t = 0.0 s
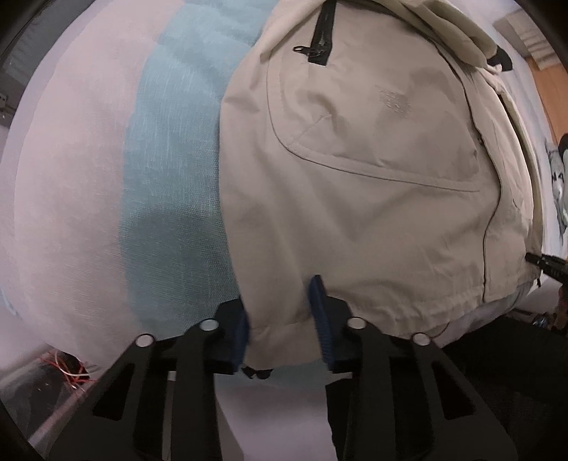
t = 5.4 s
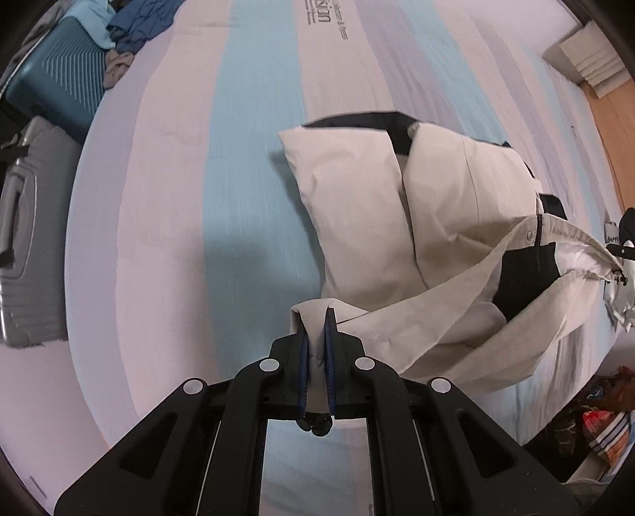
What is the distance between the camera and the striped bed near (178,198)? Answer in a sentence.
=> The camera is 27.1cm from the striped bed near (178,198).
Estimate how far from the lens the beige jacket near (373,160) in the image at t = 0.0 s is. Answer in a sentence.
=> Its depth is about 12.4cm.
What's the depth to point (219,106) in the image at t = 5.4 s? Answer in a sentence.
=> The camera is 30.0cm from point (219,106) in the image at t = 5.4 s.
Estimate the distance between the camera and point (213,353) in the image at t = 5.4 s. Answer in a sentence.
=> I'd say 25.7cm.
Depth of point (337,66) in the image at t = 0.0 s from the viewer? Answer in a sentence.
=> The depth is 13.1cm.
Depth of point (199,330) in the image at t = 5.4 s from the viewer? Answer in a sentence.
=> I'd say 25.8cm.
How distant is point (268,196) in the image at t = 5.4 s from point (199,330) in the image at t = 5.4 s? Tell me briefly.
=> Estimated: 17.8cm.
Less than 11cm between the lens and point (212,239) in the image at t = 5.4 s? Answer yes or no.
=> no
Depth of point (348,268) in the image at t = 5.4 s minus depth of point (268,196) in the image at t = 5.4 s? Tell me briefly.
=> -4.4cm, approximately.
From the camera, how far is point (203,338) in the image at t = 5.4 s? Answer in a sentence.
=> The depth is 25.8cm.
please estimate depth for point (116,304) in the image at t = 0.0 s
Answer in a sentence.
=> The depth is 11.7cm.
